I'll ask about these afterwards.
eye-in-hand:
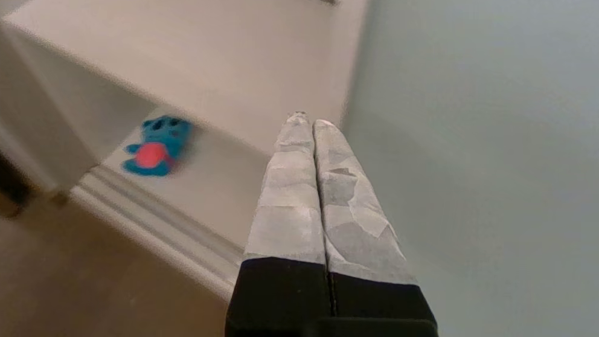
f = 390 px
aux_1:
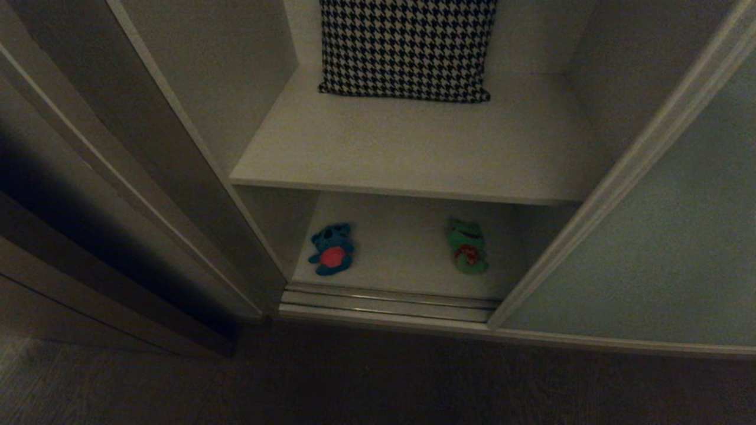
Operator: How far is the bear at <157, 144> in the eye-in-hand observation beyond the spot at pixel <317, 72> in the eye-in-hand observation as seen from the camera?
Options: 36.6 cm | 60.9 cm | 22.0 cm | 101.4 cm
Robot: 36.6 cm
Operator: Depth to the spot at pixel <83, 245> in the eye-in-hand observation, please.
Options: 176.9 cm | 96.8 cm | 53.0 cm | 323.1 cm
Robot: 96.8 cm
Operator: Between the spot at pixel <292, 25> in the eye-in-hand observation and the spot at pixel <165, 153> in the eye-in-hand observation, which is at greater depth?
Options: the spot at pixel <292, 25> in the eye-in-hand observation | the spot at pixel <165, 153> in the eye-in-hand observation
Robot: the spot at pixel <165, 153> in the eye-in-hand observation
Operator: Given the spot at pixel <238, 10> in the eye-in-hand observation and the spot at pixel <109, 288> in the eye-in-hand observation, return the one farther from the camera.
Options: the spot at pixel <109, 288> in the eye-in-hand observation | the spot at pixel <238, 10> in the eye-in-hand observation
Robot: the spot at pixel <109, 288> in the eye-in-hand observation
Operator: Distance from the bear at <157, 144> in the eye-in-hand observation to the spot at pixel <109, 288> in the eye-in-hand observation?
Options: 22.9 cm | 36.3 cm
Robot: 36.3 cm
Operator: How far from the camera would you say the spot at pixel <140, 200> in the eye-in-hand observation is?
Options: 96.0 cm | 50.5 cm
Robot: 96.0 cm
